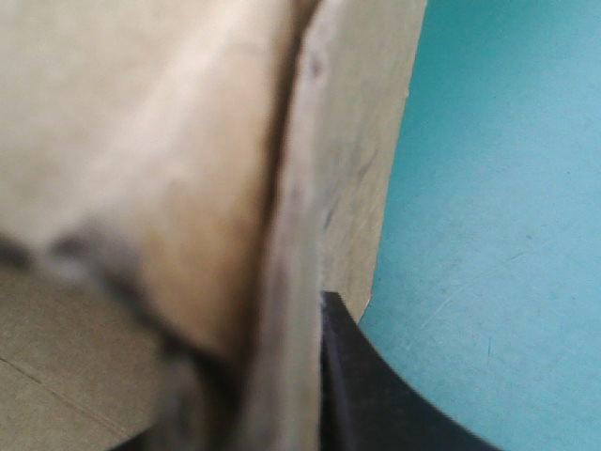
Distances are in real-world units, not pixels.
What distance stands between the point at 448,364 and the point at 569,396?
47 mm

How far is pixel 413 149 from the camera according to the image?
0.794 feet

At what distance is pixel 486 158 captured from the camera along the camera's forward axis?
234 millimetres

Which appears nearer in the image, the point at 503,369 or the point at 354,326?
the point at 354,326

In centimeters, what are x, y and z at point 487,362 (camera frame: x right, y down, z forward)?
(8.0, 6.7, 19.9)

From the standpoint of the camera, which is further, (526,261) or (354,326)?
(526,261)

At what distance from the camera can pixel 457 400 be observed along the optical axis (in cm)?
19.5

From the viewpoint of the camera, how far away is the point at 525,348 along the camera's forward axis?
198mm

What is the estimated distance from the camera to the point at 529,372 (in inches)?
7.67

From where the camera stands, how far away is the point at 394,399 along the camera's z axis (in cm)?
7.3

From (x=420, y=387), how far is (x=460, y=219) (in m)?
0.080

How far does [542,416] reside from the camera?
188 mm

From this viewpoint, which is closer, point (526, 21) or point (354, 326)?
point (354, 326)

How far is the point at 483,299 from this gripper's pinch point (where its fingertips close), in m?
0.119

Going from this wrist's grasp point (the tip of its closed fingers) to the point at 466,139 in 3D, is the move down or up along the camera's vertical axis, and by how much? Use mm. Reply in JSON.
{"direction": "up", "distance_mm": 65}

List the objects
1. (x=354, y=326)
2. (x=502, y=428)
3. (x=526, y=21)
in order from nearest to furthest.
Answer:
(x=354, y=326)
(x=502, y=428)
(x=526, y=21)

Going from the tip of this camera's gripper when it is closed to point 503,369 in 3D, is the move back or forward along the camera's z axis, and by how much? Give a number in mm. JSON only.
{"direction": "forward", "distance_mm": 74}

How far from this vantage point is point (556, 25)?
0.256m

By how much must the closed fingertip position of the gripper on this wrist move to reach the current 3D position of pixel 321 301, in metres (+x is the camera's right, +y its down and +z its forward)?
(0.004, -0.009, -0.011)

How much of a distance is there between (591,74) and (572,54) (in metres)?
0.015

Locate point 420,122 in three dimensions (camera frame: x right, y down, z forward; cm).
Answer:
(6.4, -4.3, 24.7)

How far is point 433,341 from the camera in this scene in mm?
206

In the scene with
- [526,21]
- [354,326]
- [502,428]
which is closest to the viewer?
[354,326]

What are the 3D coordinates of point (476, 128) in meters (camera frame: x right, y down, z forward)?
(0.091, -0.039, 0.241)

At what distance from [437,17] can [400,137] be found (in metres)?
0.082

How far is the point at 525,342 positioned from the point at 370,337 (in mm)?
65

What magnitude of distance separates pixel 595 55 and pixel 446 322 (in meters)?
0.163
